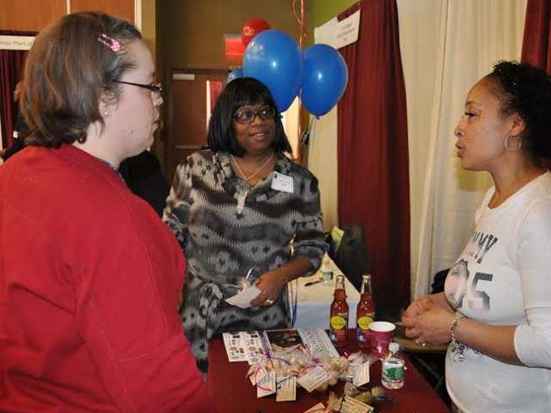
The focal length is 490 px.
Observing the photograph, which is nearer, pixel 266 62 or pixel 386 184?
pixel 266 62

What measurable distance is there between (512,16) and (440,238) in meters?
1.31

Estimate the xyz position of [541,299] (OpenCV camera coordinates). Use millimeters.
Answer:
(590, 207, 1083)

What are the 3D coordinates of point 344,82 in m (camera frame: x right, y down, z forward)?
(0.44, -0.79, 3.11)

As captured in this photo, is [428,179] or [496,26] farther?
[428,179]

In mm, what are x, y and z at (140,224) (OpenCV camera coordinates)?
(-211, 29, 770)

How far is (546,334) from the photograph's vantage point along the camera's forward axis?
107cm

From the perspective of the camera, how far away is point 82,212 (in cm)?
73

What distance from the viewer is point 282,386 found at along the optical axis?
1.31m

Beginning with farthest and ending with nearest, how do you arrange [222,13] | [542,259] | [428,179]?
[222,13] > [428,179] > [542,259]

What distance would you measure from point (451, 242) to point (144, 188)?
1.83 metres

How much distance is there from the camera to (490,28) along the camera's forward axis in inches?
103

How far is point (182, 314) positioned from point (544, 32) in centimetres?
183

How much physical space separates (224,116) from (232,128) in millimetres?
59

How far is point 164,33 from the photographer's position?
621cm

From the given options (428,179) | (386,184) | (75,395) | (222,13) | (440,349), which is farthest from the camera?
(222,13)

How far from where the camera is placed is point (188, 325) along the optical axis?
71.1 inches

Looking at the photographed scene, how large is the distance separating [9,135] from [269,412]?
566 cm

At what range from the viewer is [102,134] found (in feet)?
2.76

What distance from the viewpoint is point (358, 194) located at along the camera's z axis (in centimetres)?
422

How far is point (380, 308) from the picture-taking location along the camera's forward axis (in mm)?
3831

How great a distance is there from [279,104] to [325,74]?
14.0 inches

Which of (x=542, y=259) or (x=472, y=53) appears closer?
(x=542, y=259)
